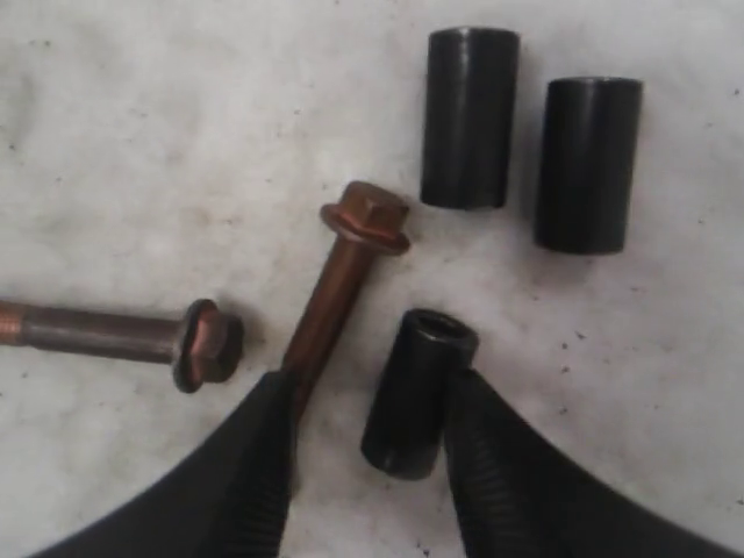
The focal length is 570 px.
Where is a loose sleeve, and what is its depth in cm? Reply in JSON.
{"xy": [417, 396], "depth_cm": 12.2}
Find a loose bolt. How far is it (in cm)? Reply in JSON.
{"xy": [344, 279], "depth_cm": 12.0}
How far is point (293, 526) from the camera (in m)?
0.147
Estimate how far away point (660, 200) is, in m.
0.127
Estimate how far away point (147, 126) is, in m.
0.126
